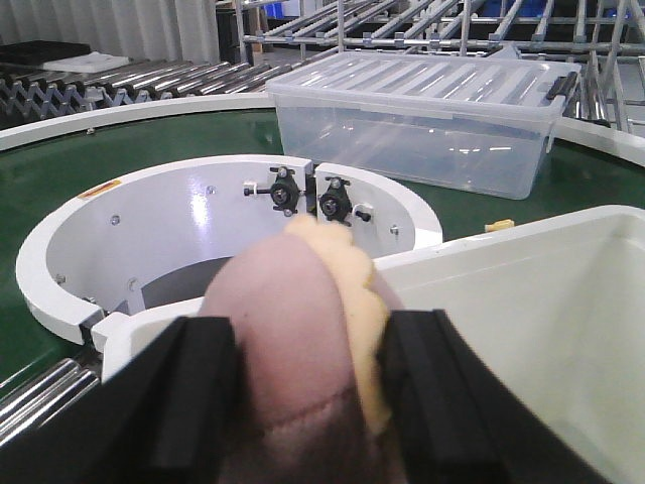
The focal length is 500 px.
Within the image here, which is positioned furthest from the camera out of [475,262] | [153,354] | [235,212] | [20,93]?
[20,93]

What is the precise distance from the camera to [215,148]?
1.25 meters

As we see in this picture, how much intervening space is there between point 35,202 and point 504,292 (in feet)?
3.21

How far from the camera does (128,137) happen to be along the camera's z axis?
4.535ft

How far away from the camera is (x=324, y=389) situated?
10.7cm

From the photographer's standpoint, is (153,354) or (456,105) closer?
(153,354)

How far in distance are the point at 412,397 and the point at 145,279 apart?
40.17 inches

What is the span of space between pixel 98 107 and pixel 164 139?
1.02 meters

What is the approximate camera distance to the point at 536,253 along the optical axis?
37.2 cm

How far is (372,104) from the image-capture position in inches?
37.47

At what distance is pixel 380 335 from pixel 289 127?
40.02 inches

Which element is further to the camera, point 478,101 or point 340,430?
point 478,101

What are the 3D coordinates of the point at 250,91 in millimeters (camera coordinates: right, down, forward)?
(-230, -503, 1916)

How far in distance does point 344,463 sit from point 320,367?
0.070ft

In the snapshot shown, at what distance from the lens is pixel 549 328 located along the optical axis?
1.342 ft

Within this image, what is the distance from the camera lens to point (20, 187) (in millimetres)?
1123

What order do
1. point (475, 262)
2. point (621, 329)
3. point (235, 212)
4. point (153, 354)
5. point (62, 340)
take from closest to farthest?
1. point (153, 354)
2. point (475, 262)
3. point (621, 329)
4. point (62, 340)
5. point (235, 212)

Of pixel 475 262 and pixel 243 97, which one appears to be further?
pixel 243 97

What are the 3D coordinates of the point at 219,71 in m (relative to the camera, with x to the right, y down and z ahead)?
(-0.417, -0.693, 2.290)

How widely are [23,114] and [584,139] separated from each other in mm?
2425

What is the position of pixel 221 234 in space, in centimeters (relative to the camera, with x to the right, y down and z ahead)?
(-19.5, 2.8, 108.9)

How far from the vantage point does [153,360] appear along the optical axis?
0.10m

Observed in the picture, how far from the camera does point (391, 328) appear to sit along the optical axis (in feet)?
0.35
